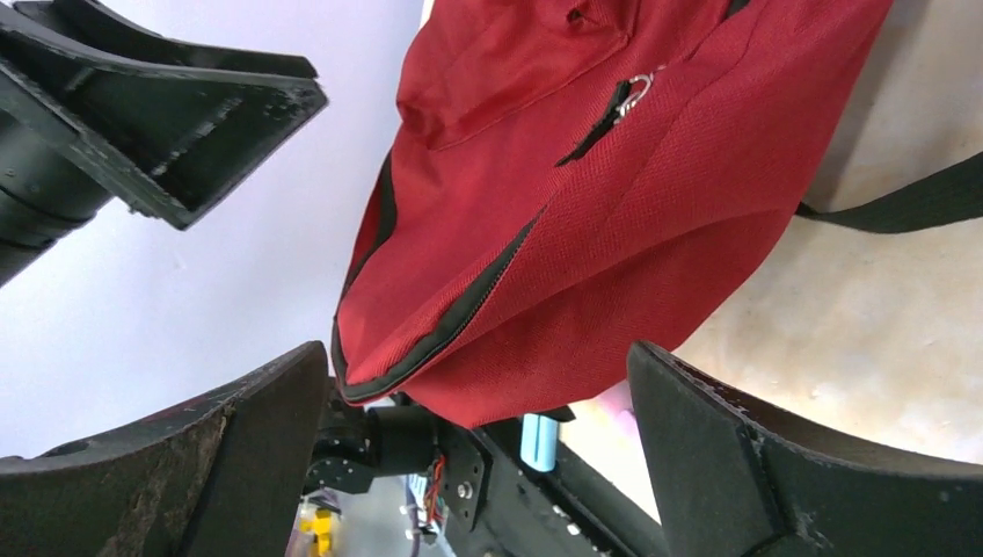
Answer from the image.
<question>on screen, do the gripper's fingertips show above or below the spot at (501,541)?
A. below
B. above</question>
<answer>B</answer>
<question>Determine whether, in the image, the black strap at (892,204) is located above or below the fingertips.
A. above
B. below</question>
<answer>A</answer>
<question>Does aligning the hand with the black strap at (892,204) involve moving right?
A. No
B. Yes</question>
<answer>B</answer>
